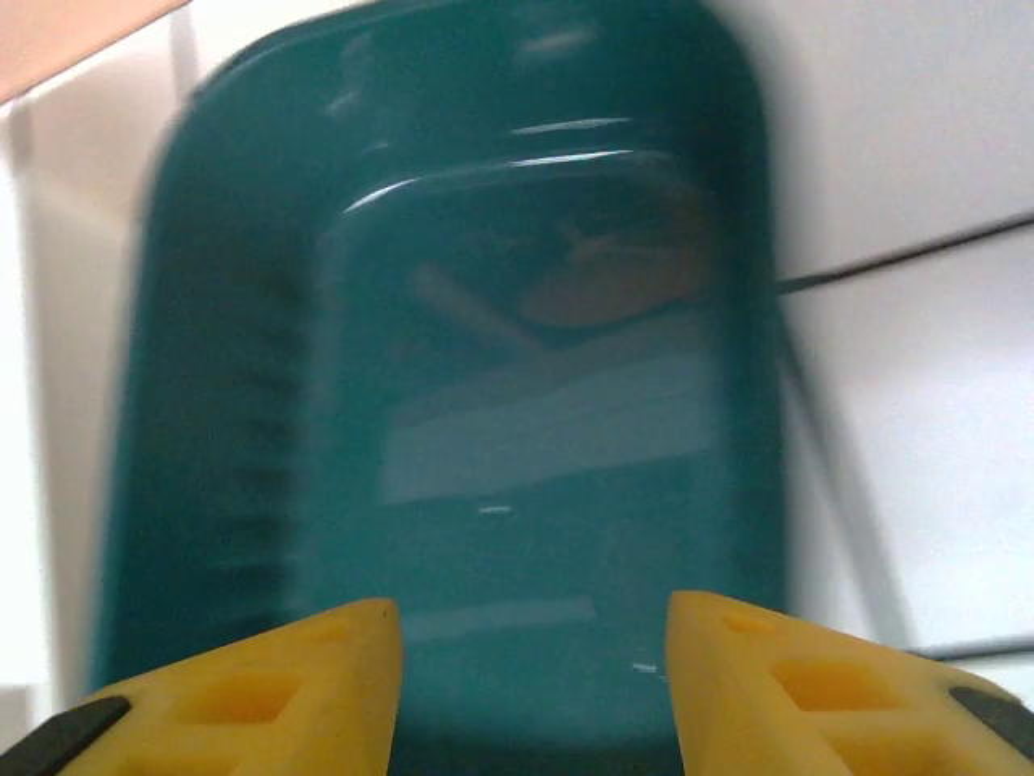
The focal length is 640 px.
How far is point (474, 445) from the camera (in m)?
0.199
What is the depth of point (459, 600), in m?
0.194
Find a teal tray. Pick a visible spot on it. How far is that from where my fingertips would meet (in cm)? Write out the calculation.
Where the fingertips would meet: at (530, 630), depth ~ 9.3 cm
Teal tray: at (454, 354), depth ~ 20.4 cm
Forward = object depth - fingertip depth = 20.4 - 9.3 = 11.1 cm
Right of the fingertips ~ -2.2 cm
Down from the fingertips ~ -4.7 cm
Distance = sqrt(forward**2 + right**2 + down**2) = sqrt(11.1**2 + (-2.2)**2 + (-4.7)**2) = 12.3 cm
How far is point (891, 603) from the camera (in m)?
0.159
